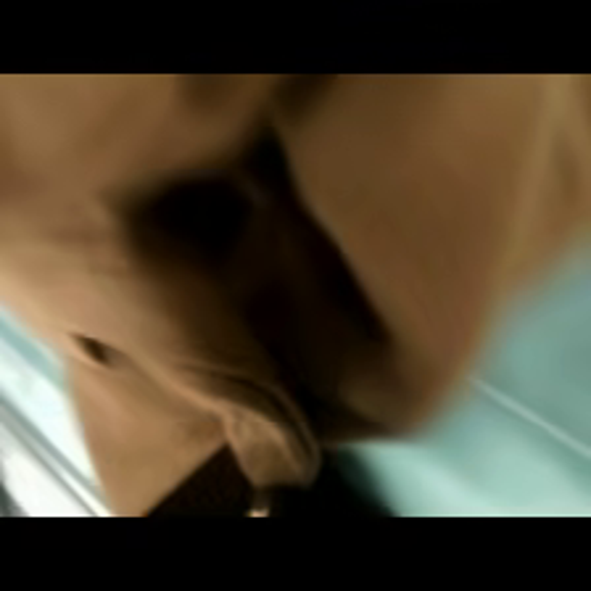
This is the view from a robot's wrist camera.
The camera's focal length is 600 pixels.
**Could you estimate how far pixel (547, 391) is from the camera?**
11.8 centimetres

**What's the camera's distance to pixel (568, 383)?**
11.3 centimetres

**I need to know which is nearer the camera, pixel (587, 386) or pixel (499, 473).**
Pixel (587, 386)

